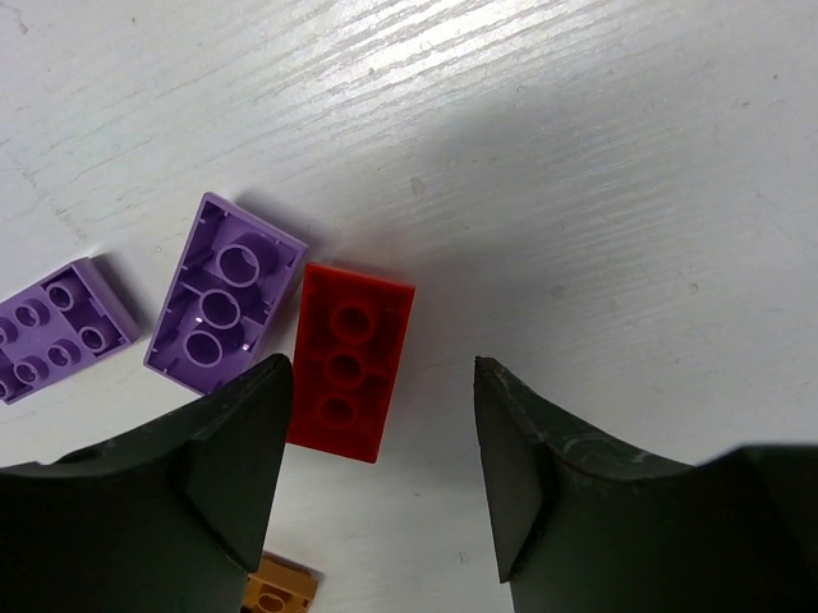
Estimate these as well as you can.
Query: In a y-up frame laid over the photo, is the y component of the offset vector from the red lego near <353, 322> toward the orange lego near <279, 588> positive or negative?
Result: negative
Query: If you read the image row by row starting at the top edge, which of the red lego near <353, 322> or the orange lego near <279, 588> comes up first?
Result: the red lego
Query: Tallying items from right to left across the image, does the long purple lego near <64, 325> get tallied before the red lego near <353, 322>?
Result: no
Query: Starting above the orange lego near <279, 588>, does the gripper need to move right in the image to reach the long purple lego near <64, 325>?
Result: no
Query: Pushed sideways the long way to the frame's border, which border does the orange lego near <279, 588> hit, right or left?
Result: right
